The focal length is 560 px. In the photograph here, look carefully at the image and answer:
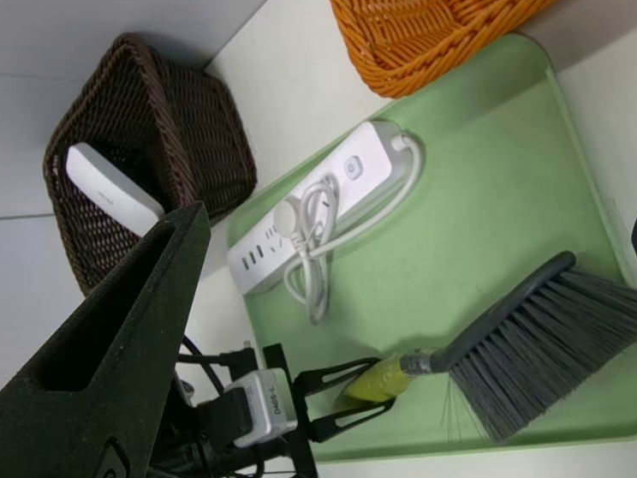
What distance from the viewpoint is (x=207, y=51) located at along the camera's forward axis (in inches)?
23.45

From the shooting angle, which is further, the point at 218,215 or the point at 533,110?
the point at 218,215

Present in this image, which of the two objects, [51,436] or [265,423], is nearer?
[51,436]

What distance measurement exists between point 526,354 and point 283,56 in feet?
1.143

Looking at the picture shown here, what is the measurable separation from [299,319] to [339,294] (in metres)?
0.065

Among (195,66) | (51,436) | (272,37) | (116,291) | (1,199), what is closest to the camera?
(51,436)

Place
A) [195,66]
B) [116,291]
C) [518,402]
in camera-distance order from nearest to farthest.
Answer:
[116,291] → [518,402] → [195,66]

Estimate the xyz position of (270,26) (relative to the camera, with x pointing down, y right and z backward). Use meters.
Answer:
(-0.200, -0.044, -0.533)

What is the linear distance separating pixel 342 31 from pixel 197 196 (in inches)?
8.12

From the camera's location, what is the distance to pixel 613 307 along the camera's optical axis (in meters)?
0.298

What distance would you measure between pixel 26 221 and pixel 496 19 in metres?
0.837

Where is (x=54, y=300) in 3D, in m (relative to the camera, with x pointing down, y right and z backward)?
(0.094, -0.402, -0.890)

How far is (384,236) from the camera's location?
0.454 m

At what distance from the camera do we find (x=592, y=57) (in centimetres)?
32.0

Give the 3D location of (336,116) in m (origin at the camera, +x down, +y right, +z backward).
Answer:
(-0.106, 0.016, -0.483)

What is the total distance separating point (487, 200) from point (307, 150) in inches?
7.58

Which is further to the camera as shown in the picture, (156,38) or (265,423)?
(156,38)

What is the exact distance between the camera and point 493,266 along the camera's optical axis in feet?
1.251

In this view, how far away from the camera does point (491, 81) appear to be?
14.46 inches

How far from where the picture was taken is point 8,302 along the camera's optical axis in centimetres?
85.1

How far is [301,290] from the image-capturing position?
21.23 inches

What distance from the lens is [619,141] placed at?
1.024 ft

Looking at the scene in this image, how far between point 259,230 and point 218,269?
140 mm
